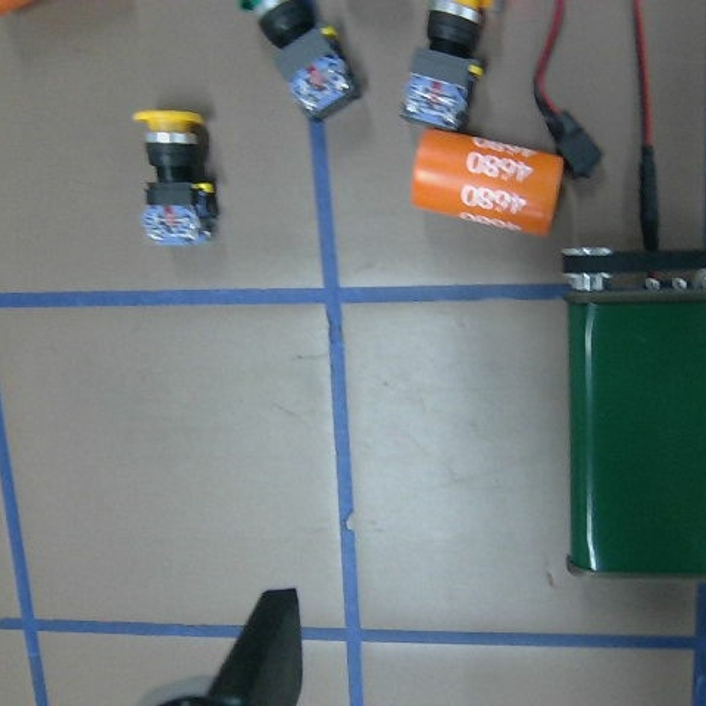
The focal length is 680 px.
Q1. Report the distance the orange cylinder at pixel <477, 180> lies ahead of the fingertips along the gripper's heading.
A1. 9.1 inches from the fingertips.

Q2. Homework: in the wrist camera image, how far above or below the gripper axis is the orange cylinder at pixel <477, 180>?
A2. Target offset 5.1 inches up.

